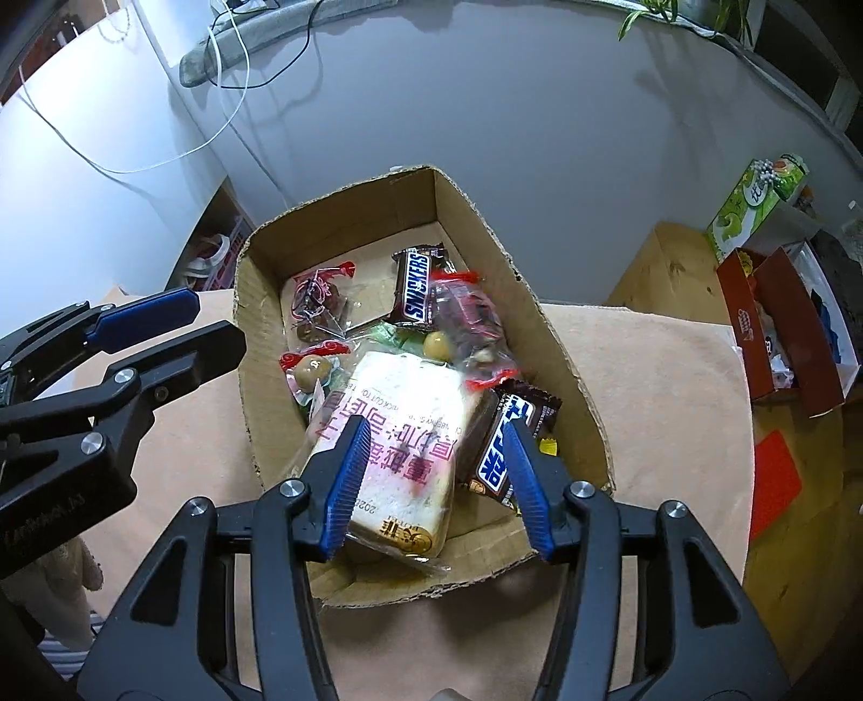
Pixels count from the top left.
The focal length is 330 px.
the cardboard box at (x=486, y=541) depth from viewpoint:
160 mm
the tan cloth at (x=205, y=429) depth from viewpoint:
227 mm
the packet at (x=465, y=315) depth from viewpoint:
204 mm
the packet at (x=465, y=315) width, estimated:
34 mm
